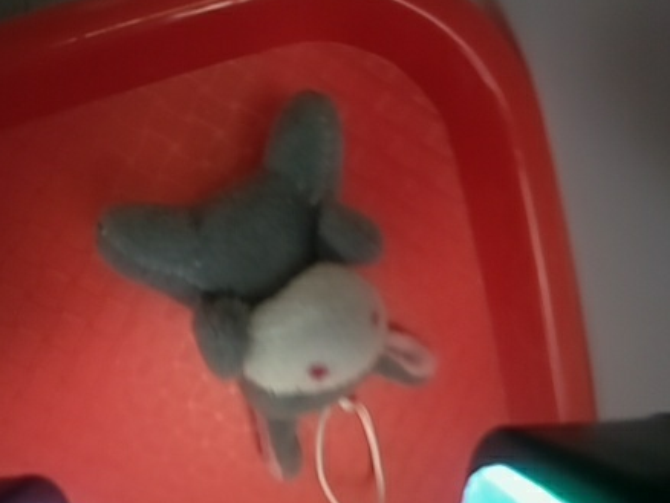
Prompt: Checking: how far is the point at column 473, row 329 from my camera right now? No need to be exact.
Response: Estimated at 16cm.

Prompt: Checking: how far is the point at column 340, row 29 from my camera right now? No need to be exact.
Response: Estimated at 14cm.

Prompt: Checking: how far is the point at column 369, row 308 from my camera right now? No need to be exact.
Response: Estimated at 11cm.

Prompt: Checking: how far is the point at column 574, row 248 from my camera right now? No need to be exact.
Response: Estimated at 15cm.

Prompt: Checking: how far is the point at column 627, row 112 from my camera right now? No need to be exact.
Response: Estimated at 12cm.

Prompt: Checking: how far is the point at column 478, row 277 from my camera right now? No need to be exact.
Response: Estimated at 16cm.

